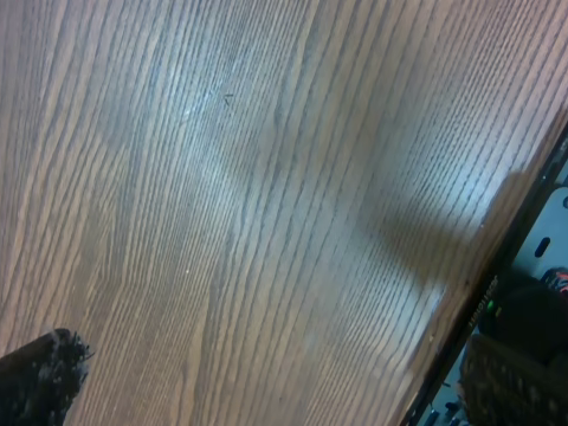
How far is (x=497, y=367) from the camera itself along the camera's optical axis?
8.3cm

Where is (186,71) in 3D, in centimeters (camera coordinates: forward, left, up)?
(27.4, 7.0, 10.2)

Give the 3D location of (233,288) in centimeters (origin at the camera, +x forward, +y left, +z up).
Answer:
(31.9, 4.2, -6.2)

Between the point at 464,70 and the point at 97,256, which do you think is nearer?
the point at 464,70

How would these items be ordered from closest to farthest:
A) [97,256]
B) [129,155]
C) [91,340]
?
[129,155]
[97,256]
[91,340]

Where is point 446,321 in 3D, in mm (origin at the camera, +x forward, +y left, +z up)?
(281, -118, -79)

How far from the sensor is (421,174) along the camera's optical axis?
29.3 centimetres

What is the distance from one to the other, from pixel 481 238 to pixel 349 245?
100 mm

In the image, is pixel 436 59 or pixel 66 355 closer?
pixel 66 355

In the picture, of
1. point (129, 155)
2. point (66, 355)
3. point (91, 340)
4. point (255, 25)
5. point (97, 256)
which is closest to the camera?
point (66, 355)

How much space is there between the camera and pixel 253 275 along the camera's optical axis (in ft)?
1.037

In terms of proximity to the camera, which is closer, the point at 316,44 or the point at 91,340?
the point at 316,44

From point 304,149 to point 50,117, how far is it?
193mm

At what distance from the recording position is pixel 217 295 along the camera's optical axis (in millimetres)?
321

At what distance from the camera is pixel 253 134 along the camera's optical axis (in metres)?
0.286

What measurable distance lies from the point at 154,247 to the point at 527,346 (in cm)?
25.9

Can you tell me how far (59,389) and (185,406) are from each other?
30.5 centimetres

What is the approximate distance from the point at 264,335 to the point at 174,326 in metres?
0.078

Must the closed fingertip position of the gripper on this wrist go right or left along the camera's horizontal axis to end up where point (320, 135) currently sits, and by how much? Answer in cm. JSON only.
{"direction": "right", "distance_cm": 2.9}

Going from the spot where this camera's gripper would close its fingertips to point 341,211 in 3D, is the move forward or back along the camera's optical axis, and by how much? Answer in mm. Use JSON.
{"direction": "forward", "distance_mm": 206}

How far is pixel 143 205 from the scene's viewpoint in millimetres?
301

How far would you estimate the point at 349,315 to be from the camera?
325mm

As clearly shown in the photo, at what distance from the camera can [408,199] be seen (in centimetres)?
29.8

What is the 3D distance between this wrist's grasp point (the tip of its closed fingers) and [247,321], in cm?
24.1

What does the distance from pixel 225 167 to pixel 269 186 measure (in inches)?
1.43

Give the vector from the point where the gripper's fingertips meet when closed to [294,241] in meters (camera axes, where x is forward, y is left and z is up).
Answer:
(0.213, -0.010, 0.011)

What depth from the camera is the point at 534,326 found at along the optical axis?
0.210m
